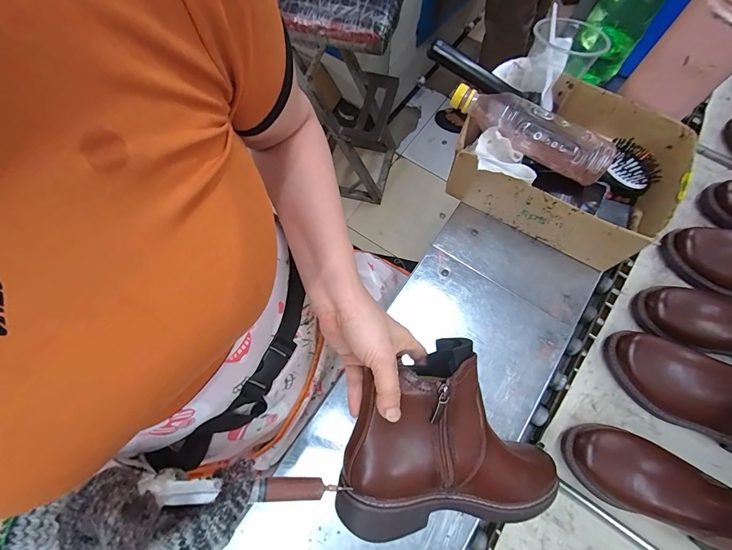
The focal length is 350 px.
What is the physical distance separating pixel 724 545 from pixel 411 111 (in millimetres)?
1514

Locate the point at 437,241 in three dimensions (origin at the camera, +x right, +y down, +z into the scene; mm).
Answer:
(107, -51, 529)

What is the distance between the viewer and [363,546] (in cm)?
40.6

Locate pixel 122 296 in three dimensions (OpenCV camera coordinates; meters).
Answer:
(-0.117, 0.010, 0.169)

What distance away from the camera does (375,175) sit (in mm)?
1429

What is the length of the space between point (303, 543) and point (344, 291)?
12.72 inches

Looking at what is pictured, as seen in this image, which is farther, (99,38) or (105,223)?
(105,223)

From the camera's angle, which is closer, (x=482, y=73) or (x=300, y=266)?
(x=300, y=266)

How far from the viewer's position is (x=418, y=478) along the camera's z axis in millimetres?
311

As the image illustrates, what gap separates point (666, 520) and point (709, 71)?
0.518m

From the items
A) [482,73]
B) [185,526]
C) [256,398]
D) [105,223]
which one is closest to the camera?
[105,223]

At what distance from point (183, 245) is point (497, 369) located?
0.422 metres

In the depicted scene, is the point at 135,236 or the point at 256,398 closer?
the point at 135,236

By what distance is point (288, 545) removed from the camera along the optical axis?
40.7 centimetres

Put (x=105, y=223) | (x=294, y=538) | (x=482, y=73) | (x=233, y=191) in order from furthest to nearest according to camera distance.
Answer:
(x=482, y=73)
(x=294, y=538)
(x=233, y=191)
(x=105, y=223)

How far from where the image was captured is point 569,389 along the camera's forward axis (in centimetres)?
49.1

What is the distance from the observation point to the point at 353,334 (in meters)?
0.285

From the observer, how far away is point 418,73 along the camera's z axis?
1.416 metres

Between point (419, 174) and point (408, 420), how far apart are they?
1.203 metres

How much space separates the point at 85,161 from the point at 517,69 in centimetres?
55.5

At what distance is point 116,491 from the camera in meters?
0.228

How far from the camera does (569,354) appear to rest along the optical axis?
51.1cm

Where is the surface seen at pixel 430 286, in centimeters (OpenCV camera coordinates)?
(9.4, 1.7, 51.3)
